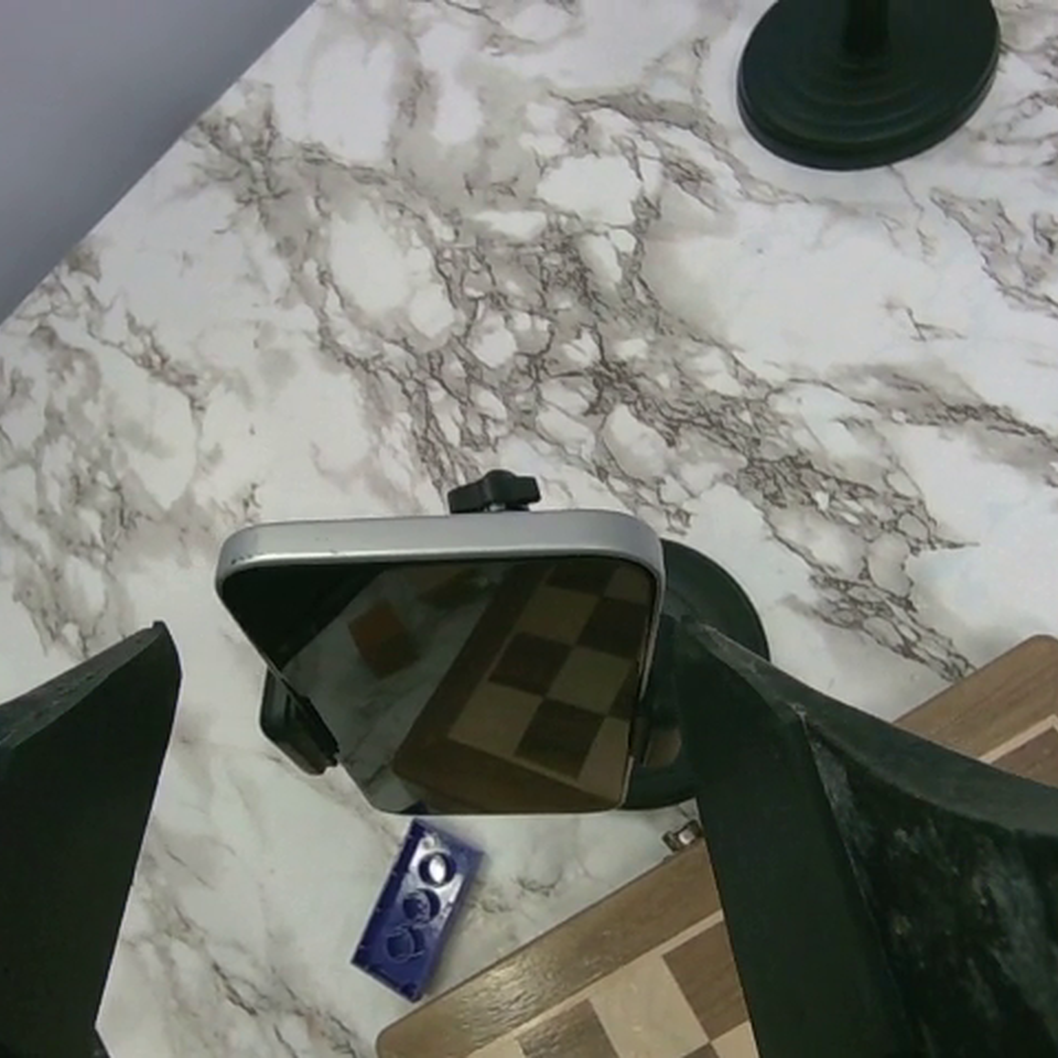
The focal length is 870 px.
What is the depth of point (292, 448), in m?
0.458
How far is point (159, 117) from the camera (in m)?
0.591
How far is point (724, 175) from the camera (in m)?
0.419
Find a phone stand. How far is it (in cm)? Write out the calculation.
Pixel: (851, 82)
Opposite edges: (739, 84), (988, 84)
Span in the image = 988 - 739 = 249 px
Physical span ~ 10.7 cm
Depth = focal length * physical span / span in the image = 870 * 10.7 / 249 = 37.4 cm
